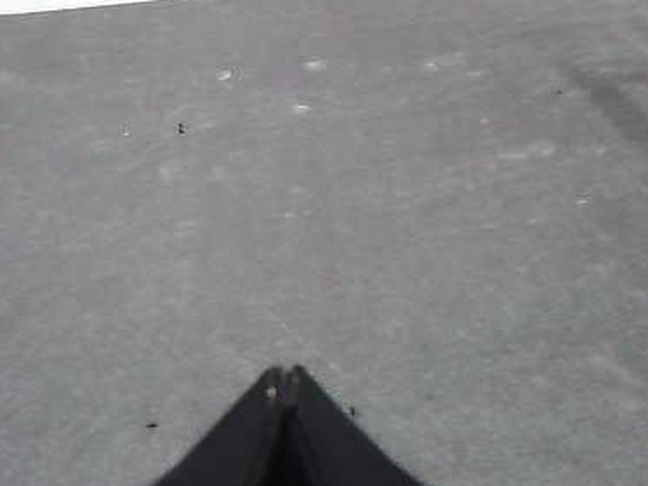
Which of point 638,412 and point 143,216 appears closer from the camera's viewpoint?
point 638,412

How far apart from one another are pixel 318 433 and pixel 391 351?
20.7 centimetres

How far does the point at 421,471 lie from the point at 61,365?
0.483 ft

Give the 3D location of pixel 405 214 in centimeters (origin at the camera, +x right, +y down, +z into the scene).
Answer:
(4.0, -1.4, 39.0)

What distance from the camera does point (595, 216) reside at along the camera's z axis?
37.9 cm

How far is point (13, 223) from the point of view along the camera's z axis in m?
0.403

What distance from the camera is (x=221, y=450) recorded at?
0.099m

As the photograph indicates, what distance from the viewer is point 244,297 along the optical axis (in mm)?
342

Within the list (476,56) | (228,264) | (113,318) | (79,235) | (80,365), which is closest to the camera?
(80,365)

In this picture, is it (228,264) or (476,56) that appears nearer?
(228,264)

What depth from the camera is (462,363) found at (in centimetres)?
30.1

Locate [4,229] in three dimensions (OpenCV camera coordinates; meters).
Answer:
(-0.163, -0.007, 0.397)

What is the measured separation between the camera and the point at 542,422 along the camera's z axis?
27.6 cm

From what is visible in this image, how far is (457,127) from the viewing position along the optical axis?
46.5cm

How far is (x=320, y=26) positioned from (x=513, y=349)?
0.394 meters

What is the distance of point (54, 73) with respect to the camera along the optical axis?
579mm

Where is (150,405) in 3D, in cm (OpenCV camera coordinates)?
(-6.4, 6.0, 29.0)

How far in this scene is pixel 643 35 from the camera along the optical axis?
563 millimetres

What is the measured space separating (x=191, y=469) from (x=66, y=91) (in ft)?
1.644

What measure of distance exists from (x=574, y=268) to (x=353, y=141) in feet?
0.524

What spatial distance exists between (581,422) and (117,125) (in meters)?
0.338

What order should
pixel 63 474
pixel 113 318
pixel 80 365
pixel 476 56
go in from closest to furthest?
pixel 63 474, pixel 80 365, pixel 113 318, pixel 476 56

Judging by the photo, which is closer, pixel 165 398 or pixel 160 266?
pixel 165 398
